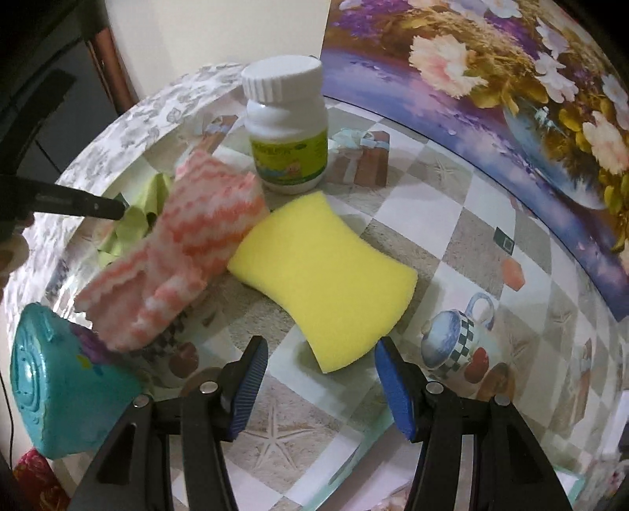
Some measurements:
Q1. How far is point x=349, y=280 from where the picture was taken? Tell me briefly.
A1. Looks like 0.120 meters.

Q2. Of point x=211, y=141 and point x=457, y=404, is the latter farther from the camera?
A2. no

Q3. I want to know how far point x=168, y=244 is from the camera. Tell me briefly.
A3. About 0.125 meters from the camera.

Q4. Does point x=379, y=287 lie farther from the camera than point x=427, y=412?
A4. yes

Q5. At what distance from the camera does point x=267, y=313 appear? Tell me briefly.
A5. Looks like 0.151 meters.

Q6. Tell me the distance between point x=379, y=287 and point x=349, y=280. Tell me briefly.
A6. About 0.016 meters.

